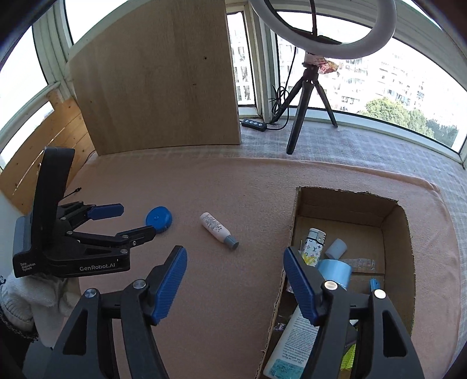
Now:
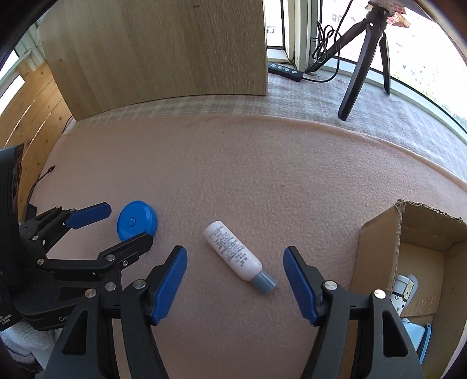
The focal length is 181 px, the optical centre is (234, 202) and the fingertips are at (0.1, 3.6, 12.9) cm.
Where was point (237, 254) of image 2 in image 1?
[216, 226]
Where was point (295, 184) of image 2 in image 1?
[251, 194]
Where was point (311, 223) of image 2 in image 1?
[260, 213]
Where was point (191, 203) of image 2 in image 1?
[192, 207]
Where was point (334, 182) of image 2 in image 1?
[276, 191]
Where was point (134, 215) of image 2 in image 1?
[158, 214]
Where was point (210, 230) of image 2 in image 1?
[202, 216]
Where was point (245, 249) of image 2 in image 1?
[221, 224]
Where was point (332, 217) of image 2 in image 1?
[273, 209]
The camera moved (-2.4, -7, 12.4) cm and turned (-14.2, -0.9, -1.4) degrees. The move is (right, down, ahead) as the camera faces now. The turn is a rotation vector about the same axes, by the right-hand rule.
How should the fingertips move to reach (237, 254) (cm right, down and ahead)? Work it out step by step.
Same point in image 1: (216, 226)
Lens distortion: small
Without the rotation = (216, 226) rotated by (14.2, 0.9, 1.4) degrees = (219, 180)
Parallax in y = 180 - 254 = -74 px
Pixels from centre = 180 - 202 = -22 px
Depth = (focal length * move down - pixels from centre * move ahead) / parallax = (181 * (-7) - (-22) * 12.4) / (-74) = (-1267 - (-272.8)) / (-74) = -994.2 / (-74) = 13.4 cm
Right of the camera = (x - centre x) * depth / focal length = (237 - 234) * 13.4 / 181 = 0.2 cm
Down from the camera = (y - centre y) * depth / focal length = (254 - 202) * 13.4 / 181 = 3.8 cm
Offset = (right, down, depth) - fingertips = (0.2, 3.8, 13.4) - (0.1, 3.6, 12.9) = (0.1, 0.2, 0.5) cm
Between the fingers? yes
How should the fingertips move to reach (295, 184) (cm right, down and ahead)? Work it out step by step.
Same point in image 1: (251, 194)
Lens distortion: small
Without the rotation = (251, 194) rotated by (14.2, 0.9, 1.4) degrees = (255, 148)
Parallax in x = 255 - 295 = -40 px
Pixels from centre = 255 - 234 = 21 px
Depth = (focal length * move right - pixels from centre * move ahead) / parallax = (181 * (-2.4) - 21 * 12.4) / (-40) = (-434.4 - 260.4) / (-40) = -694.8 / (-40) = 17.4 cm
Right of the camera: about 6.1 cm
Down from the camera: about -1.8 cm
Offset = (right, down, depth) - fingertips = (6.1, -1.8, 17.4) - (0.1, 3.6, 12.9) = (6.0, -5.4, 4.5) cm
Between the fingers? no
